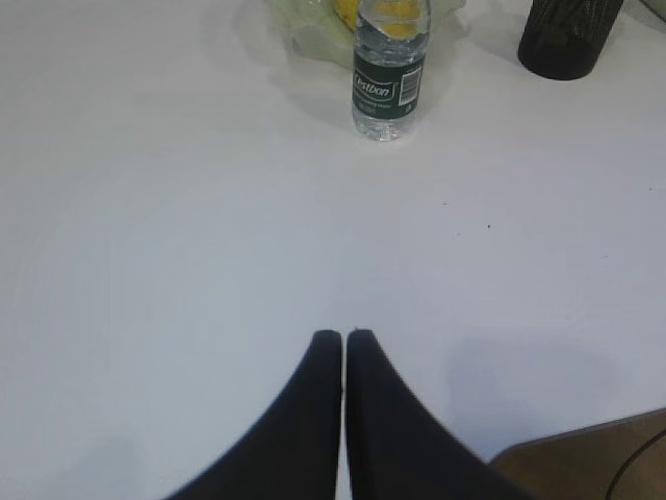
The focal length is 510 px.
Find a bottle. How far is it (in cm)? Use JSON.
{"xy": [388, 78], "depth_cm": 41.9}
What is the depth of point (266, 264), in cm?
39.7
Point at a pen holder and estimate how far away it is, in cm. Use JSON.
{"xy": [566, 38], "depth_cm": 49.5}
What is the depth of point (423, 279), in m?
0.388
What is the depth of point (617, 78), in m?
0.530
